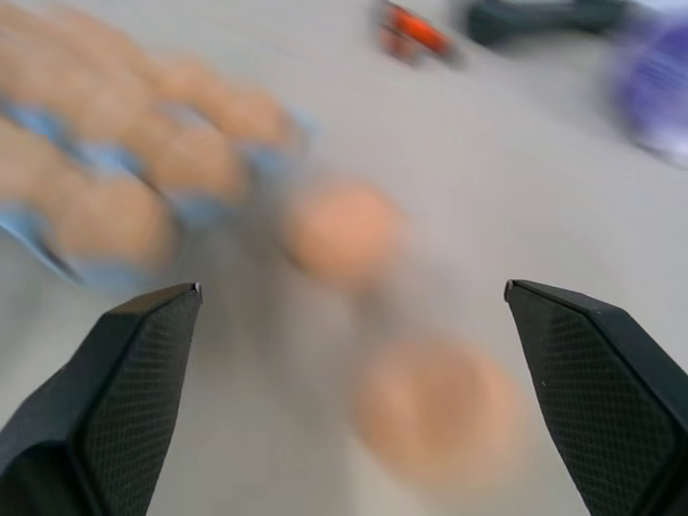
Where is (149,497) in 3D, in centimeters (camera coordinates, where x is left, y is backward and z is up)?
(3.2, -7.1, -3.9)

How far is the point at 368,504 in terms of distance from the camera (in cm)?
13.9

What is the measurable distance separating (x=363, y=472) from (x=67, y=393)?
0.11m

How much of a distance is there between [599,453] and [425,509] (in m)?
0.09

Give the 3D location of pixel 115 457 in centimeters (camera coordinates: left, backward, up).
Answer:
(3.2, -6.0, -2.8)

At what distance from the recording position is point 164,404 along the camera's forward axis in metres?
0.08

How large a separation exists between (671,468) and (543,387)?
0.101 ft

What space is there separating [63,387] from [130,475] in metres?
0.02

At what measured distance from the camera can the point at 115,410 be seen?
0.06 m

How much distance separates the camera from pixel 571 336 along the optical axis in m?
0.08

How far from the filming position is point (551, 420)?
0.08 meters

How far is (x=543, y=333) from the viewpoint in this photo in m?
0.09

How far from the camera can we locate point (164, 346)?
79mm

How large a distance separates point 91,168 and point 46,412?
149 mm

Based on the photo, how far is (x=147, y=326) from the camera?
7.1 centimetres

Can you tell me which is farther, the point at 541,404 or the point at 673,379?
the point at 541,404

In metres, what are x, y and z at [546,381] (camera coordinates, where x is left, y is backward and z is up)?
(-0.039, -0.087, -0.024)

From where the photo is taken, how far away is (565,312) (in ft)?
0.26
